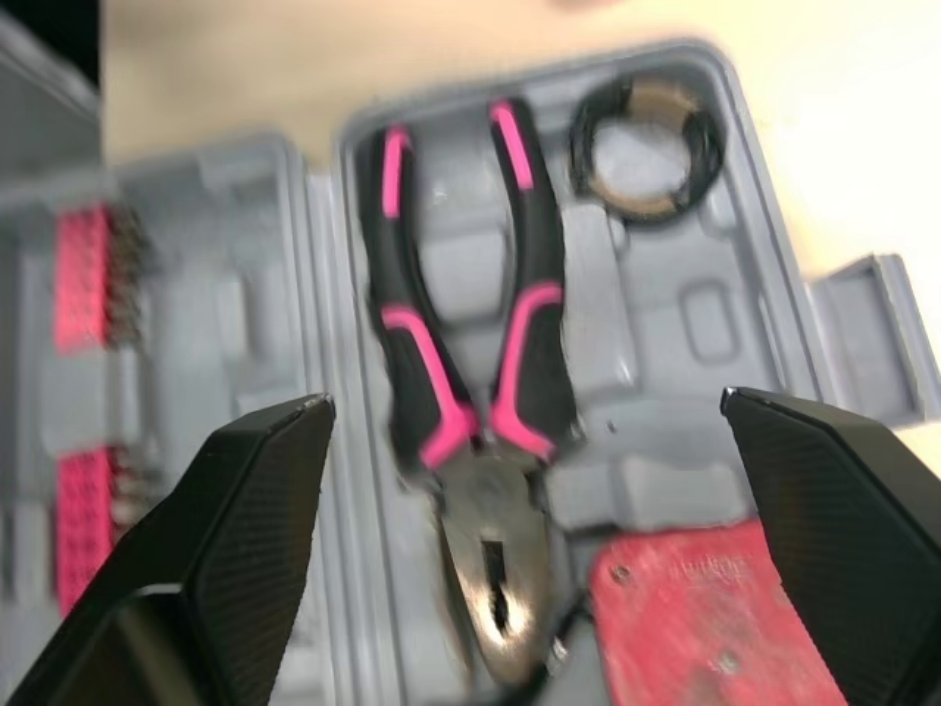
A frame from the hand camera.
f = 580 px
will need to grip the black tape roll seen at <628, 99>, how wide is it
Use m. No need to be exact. 0.04 meters
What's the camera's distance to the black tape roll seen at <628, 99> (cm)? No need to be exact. 17 centimeters
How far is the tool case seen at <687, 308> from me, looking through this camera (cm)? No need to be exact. 17 centimeters
